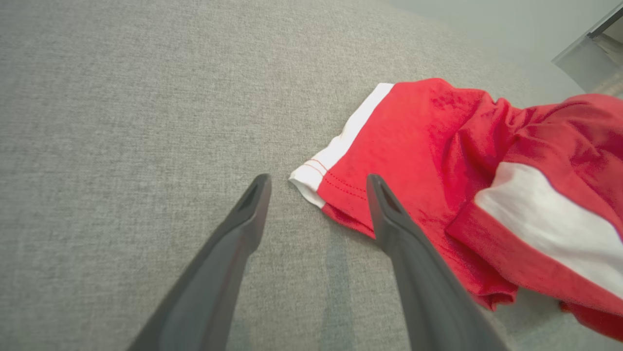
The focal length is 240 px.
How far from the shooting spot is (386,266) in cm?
13.4

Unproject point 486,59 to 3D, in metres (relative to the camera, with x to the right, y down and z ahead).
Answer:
(0.239, -0.148, 0.315)

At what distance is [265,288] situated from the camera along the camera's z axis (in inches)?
4.43

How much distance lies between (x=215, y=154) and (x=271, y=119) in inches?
1.68

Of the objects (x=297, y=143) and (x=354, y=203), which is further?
(x=297, y=143)

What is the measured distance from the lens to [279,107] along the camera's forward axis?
161mm

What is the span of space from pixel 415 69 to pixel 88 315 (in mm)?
289

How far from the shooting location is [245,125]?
147 millimetres

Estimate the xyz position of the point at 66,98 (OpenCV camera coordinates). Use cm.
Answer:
(-13.5, -3.9, 12.4)

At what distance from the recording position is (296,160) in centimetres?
14.6

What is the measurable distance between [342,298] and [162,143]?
0.414ft

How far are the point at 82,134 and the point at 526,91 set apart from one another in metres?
0.45

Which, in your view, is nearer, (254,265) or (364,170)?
(254,265)

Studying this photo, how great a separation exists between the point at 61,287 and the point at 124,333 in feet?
0.11

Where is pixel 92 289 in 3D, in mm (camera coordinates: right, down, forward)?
(-92, 51, 94)

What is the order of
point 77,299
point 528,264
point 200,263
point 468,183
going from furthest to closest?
point 468,183
point 528,264
point 77,299
point 200,263

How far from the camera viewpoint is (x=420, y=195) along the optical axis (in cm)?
14.7

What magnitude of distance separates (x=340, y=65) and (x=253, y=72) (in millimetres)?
77

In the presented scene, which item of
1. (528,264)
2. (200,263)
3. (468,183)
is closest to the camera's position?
(200,263)

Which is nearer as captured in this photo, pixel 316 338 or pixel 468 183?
pixel 316 338

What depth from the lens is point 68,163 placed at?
4.34 inches

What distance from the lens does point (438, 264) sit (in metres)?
0.07

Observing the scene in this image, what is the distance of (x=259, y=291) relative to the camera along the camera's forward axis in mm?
111
